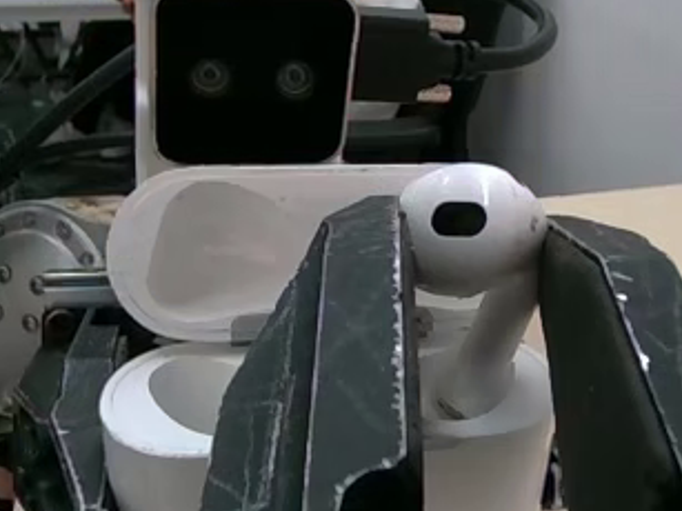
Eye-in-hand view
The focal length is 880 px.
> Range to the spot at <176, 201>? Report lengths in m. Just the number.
0.148
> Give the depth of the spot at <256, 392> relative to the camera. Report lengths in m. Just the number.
0.067
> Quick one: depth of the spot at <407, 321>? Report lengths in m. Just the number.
0.071
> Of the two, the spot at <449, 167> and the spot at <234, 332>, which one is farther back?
spot at <234, 332>
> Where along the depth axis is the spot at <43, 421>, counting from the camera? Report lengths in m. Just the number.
0.141
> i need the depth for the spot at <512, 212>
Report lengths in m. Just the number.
0.096
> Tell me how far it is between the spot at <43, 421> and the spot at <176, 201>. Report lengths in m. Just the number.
0.040
